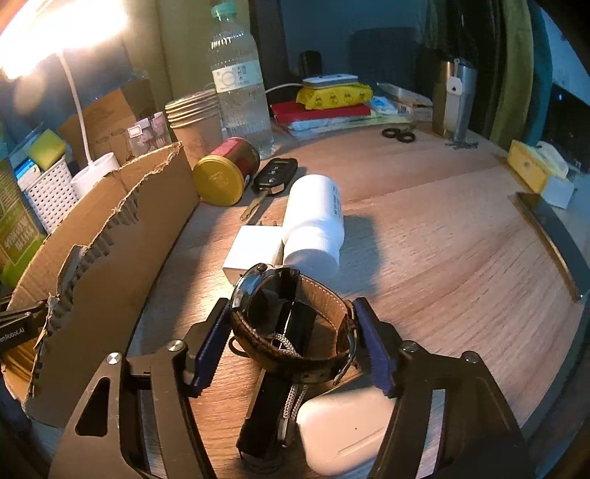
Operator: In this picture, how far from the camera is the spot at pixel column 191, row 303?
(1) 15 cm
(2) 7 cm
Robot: 1
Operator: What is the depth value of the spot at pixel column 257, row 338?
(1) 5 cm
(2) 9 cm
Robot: 2
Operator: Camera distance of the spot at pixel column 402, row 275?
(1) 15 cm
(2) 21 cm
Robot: 1
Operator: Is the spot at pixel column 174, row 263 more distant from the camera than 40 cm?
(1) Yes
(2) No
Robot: 2
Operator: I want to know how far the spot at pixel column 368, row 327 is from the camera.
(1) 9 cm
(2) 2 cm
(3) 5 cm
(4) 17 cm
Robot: 1
